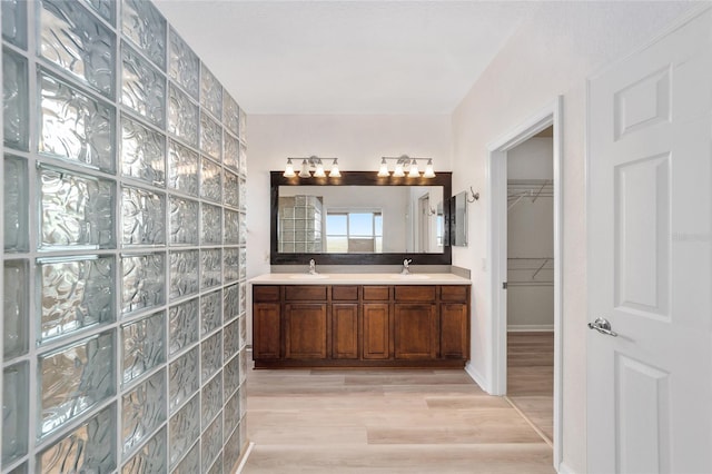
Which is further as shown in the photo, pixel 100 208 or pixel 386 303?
pixel 386 303

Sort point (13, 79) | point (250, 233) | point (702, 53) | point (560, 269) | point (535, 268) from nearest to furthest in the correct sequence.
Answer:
point (13, 79) → point (702, 53) → point (560, 269) → point (250, 233) → point (535, 268)

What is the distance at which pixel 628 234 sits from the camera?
4.66 feet

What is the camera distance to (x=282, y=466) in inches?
79.6

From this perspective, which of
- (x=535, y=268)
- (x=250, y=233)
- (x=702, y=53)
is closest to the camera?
(x=702, y=53)

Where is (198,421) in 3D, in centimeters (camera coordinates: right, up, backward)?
(-63, -74, -146)

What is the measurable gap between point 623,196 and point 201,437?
196 cm

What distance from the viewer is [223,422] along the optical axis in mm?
1762

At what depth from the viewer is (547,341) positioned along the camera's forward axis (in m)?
4.38

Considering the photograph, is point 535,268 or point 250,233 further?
point 535,268

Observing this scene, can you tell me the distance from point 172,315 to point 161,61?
0.85m

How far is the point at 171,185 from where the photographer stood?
126 cm

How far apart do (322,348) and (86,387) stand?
9.02ft

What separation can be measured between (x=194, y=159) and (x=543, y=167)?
459 centimetres

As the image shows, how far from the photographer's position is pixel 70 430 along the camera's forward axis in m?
0.80

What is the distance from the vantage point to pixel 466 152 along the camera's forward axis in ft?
11.7

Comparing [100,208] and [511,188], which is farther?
[511,188]

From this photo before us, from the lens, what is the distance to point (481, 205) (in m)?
3.11

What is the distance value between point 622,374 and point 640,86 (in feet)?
3.63

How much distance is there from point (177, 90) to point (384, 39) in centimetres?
170

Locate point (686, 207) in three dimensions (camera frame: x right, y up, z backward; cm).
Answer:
(106, 9, -117)

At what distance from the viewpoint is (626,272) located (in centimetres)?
143

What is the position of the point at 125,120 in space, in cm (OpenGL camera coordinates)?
(-63, 32, -100)
